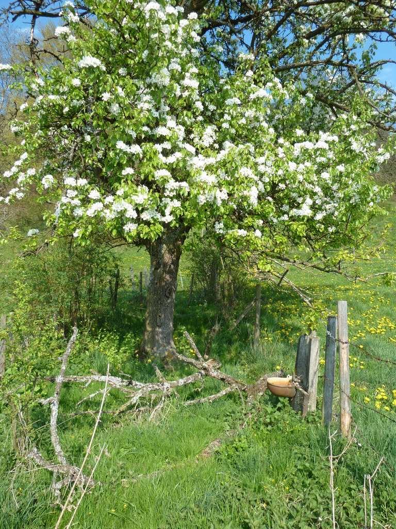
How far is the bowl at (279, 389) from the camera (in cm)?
459.0
